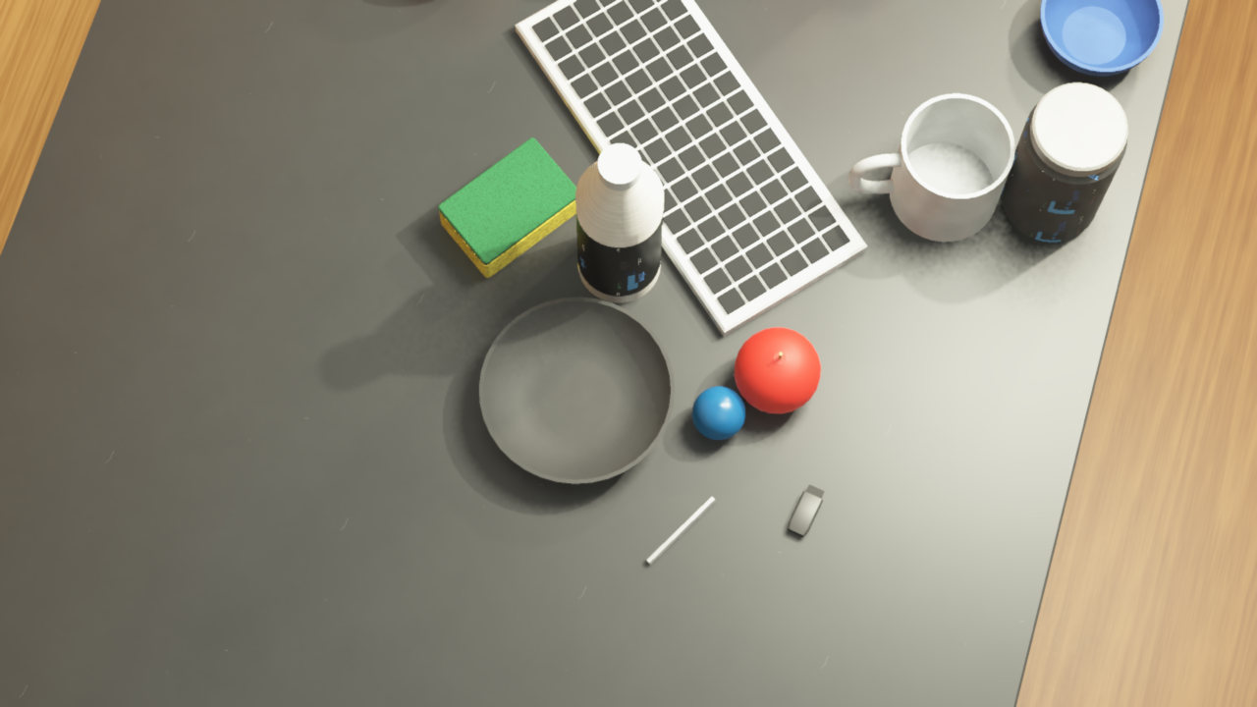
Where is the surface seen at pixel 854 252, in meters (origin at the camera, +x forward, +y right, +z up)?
(1.956, 0.172, 0.077)

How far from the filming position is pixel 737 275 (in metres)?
1.945

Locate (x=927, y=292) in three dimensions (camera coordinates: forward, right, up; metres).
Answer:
(1.960, 0.228, 0.047)

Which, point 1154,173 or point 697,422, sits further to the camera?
point 1154,173

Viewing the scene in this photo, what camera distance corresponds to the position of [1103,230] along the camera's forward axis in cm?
197.6

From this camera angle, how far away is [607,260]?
1.871 metres

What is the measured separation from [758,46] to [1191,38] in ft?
3.501

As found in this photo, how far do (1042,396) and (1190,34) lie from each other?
1129mm

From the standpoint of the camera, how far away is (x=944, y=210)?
6.277ft

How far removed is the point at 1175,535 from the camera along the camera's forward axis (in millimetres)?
2752

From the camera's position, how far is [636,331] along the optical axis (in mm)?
1924

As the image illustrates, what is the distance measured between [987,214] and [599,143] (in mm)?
302

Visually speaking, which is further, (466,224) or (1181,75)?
(1181,75)

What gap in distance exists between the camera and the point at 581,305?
1.928 m

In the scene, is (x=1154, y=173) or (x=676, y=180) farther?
(x=1154, y=173)

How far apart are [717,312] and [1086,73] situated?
0.345 meters

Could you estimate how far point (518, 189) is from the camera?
6.386 feet
